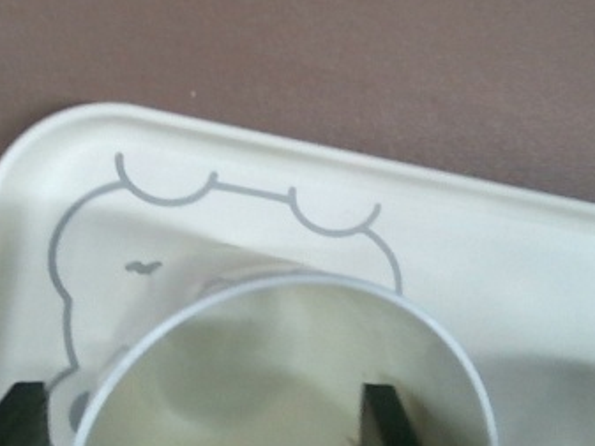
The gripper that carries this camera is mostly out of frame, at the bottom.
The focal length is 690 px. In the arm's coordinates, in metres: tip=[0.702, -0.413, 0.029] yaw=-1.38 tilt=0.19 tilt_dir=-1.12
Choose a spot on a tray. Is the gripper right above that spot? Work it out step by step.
Tray: pixel (583, 307)
Spot straight below the gripper: (193, 402)
Error right in the image: about 0.127 m
Error up in the image: about 0.015 m
Image right, in the arm's axes = (cos(yaw), sin(yaw)) = (cos(-1.38), sin(-1.38)) = (0.190, -0.982)
Image up, in the arm's axes = (-sin(yaw), cos(yaw)) = (0.982, 0.190)
Move = error right * image right + error up * image up = 0.127 * (0.190, -0.982) + 0.015 * (0.982, 0.190) = (0.039, -0.122) m
New position = tip + move = (0.702, -0.413) + (0.039, -0.122) = (0.741, -0.535) m
Distance to move = sqrt(0.039^2 + (-0.122)^2) = 0.128 m
Lined up (within 0.02 m)? 0.128 >= 0.02, so no
